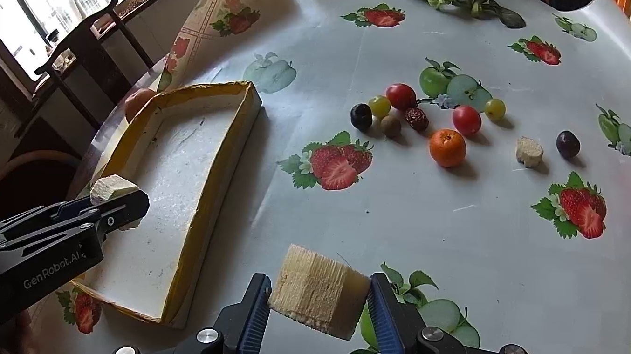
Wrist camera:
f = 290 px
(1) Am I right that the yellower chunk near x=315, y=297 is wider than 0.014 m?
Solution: Yes
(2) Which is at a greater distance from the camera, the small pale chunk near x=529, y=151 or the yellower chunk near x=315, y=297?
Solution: small pale chunk
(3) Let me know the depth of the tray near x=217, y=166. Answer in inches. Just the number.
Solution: 10
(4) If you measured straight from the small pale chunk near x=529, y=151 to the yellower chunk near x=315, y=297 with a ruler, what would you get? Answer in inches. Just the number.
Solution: 10
